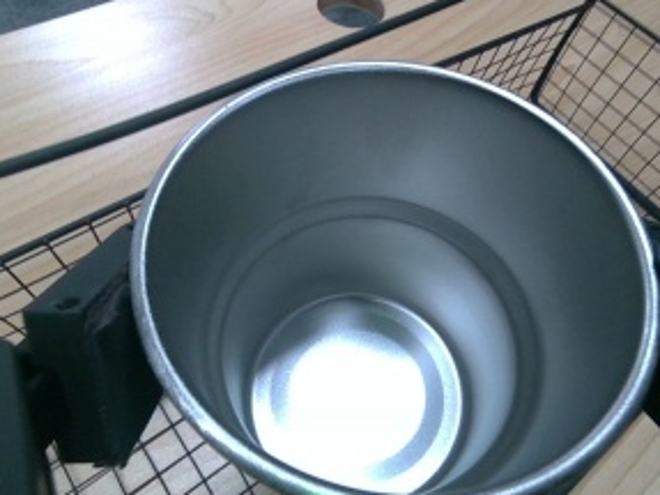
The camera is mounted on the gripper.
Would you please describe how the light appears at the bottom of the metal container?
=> The light there is very bright, leaving the middle of the container's bottom washed out to white.
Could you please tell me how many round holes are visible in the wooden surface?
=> There is one round hole visible in the wooden surface.
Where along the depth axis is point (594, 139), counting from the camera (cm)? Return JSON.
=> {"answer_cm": 30.8}
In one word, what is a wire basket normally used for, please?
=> Storage
